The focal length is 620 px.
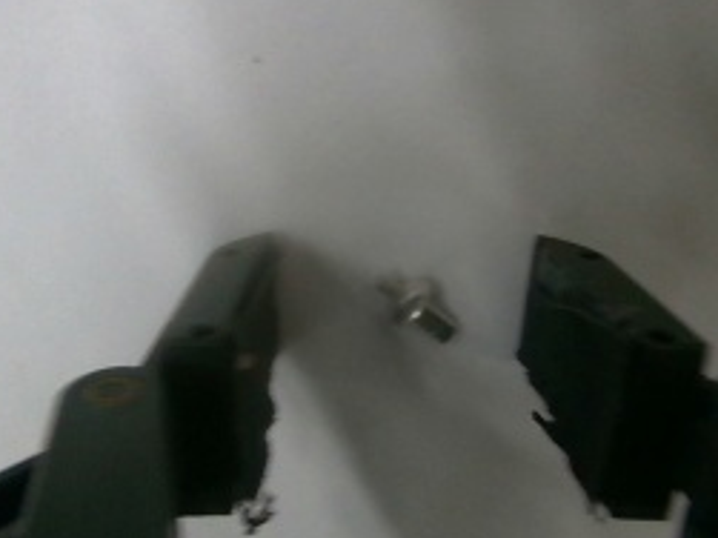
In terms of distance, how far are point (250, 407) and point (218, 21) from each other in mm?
61

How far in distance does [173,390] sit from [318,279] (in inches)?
1.76

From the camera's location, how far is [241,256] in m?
0.098

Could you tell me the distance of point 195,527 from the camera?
0.397ft

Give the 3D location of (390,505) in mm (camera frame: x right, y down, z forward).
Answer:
(6, 45, 120)

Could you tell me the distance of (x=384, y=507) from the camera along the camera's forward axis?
121 millimetres

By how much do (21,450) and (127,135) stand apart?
64mm

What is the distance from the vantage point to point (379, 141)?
4.05 inches

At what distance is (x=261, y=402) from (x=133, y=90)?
0.056 m

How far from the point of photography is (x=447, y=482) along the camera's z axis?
119 mm

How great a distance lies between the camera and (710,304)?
0.366ft

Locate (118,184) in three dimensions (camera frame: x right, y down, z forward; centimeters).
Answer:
(-4.1, -1.4, 10.4)

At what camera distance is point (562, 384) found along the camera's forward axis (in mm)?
82

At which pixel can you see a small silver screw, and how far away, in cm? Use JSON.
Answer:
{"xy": [421, 304], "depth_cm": 10.9}

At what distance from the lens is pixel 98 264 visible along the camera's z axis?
0.107 meters
